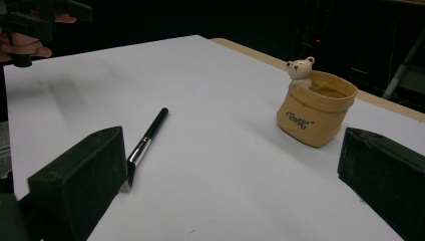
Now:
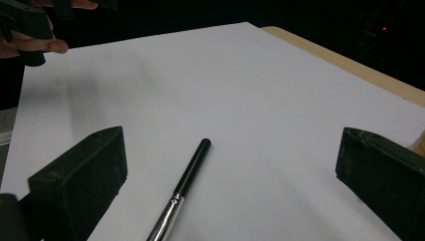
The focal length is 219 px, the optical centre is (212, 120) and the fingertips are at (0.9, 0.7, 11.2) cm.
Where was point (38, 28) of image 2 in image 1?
[43, 32]
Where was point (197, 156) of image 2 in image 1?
[159, 117]
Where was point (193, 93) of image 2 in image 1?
[155, 84]
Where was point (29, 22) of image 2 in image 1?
[38, 29]
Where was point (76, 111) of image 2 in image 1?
[61, 102]
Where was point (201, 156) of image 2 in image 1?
[162, 117]
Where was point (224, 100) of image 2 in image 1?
[178, 88]
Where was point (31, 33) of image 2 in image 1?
[38, 36]
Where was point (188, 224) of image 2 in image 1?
[155, 157]
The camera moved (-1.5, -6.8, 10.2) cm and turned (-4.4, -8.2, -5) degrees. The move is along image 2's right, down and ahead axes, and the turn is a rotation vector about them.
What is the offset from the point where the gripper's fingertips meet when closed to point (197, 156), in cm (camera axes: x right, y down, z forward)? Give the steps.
Same point in image 1: (159, 117)
Lens distortion: small
Without the rotation = (159, 117) rotated by (4.4, 8.2, 5) degrees = (192, 97)
Parallax in y = 97 - 156 = -59 px
Pixels from centre = 97 - 120 = -23 px
Depth = (focal length × move down - pixels from centre × move ahead) / parallax = (219 × (-6.8) - (-23) × 10.2) / (-59) = (-1489.2 - (-234.6)) / (-59) = -1254.6 / (-59) = 21.3 cm
Right of the camera = (x - centre x) × depth / focal length = (197 - 212) × 21.3 / 219 = -1.5 cm
Down from the camera = (y - centre y) × depth / focal length = (156 - 120) × 21.3 / 219 = 3.5 cm
From the fingertips = (right, down, depth) - fingertips = (-1.5, 3.5, 21.3) - (0.9, 0.7, 11.2) = (-2.4, 2.8, 10.1) cm
Between the fingers? no
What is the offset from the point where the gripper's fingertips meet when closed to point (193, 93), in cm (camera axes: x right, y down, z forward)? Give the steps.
Same point in image 1: (155, 84)
Lens distortion: small
Without the rotation = (155, 84) rotated by (4.4, 8.2, 5) degrees = (191, 64)
Parallax in y = 64 - 93 = -29 px
Pixels from centre = 64 - 120 = -56 px
Depth = (focal length × move down - pixels from centre × move ahead) / parallax = (219 × (-6.8) - (-56) × 10.2) / (-29) = (-1489.2 - (-571.2)) / (-29) = -918 / (-29) = 31.7 cm
Right of the camera ≈ -2.6 cm
Down from the camera ≈ -3.8 cm
From the fingertips = (right, down, depth) - fingertips = (-2.6, -3.8, 31.7) - (0.9, 0.7, 11.2) = (-3.5, -4.5, 20.5) cm
Between the fingers? no
